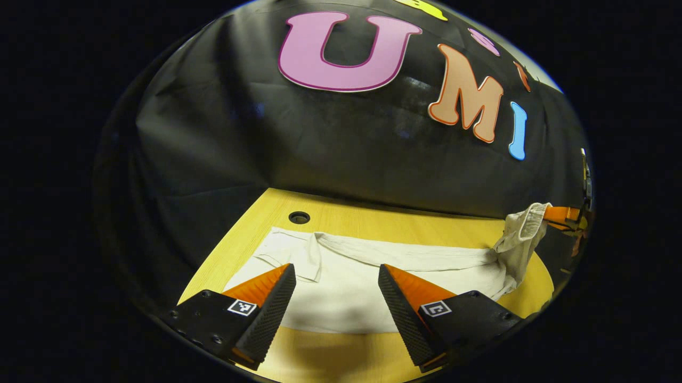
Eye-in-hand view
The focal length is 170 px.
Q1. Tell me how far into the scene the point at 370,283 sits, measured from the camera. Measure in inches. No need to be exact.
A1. 10 inches

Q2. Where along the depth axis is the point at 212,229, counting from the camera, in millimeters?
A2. 379 millimeters

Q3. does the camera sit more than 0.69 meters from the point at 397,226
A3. no

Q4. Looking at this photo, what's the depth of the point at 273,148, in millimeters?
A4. 412 millimeters

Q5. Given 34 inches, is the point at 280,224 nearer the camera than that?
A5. yes

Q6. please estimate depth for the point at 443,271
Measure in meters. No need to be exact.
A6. 0.29 meters

